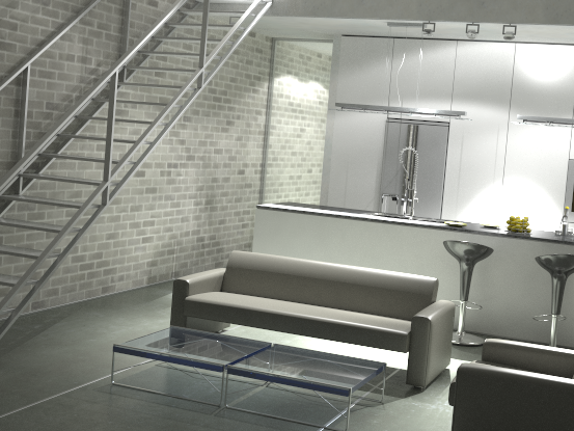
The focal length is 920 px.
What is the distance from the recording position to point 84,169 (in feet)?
28.2

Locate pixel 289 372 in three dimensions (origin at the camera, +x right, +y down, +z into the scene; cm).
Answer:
(1, 98, 581)

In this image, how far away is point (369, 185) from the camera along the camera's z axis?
11.1 m

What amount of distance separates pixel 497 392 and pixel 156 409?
2061mm

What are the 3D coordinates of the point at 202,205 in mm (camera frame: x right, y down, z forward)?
(-989, -125, 10860)

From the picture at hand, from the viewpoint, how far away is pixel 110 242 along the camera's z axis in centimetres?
913

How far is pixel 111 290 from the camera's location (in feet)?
30.4

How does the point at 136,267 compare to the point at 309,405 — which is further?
the point at 136,267

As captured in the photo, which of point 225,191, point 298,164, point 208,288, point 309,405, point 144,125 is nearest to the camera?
point 309,405

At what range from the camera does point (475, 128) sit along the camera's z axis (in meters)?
10.5

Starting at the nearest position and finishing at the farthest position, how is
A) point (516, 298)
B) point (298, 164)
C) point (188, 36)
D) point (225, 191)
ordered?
point (516, 298)
point (188, 36)
point (225, 191)
point (298, 164)

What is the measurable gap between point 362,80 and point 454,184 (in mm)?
1670

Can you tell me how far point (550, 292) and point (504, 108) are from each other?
2725mm

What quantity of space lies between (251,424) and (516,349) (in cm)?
172

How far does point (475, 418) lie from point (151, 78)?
5593mm

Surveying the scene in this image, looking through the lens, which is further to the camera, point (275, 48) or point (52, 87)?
point (275, 48)

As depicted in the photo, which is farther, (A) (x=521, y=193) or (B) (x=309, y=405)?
(A) (x=521, y=193)

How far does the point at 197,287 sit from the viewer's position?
7405mm

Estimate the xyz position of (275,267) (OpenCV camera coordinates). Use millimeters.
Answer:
(-94, 430, 7682)

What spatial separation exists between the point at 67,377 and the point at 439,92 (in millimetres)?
6058

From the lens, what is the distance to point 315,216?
30.6 feet

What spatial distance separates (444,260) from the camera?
8.84 m

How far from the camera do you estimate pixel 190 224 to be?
10.6m
